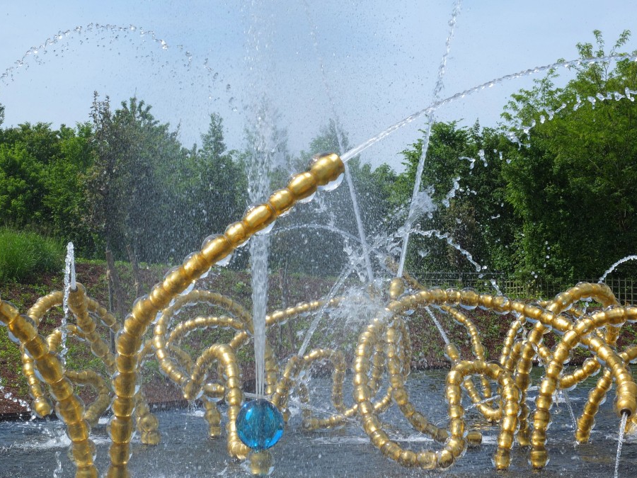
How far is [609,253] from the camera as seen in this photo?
2781 cm

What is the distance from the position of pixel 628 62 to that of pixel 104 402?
31245mm

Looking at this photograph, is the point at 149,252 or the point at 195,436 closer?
the point at 195,436

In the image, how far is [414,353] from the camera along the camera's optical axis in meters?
16.8

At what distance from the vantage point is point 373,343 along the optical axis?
6108 millimetres

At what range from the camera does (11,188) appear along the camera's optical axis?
35212 millimetres

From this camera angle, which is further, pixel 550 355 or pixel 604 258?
pixel 604 258

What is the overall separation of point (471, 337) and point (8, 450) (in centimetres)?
444

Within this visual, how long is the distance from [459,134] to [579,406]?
89.7 feet

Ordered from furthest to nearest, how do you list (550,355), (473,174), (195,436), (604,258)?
(473,174)
(604,258)
(195,436)
(550,355)

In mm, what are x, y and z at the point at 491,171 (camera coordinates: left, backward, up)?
(-7504, -34734, 2916)

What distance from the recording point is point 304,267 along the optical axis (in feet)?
77.1

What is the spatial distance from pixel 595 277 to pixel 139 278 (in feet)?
50.6

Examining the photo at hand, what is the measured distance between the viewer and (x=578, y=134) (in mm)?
31141

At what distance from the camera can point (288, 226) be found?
1995 cm

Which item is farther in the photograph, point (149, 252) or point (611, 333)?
point (149, 252)

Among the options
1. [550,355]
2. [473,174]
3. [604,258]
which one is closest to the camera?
[550,355]

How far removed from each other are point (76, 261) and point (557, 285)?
1491 centimetres

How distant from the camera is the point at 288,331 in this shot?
55.0ft

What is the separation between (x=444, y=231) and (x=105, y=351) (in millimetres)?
25677

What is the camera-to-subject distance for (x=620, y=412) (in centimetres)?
452

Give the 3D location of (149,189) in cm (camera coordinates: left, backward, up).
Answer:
(435, -2090, 128)

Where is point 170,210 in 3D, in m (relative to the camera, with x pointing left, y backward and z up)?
(4.79, -26.21, 0.92)
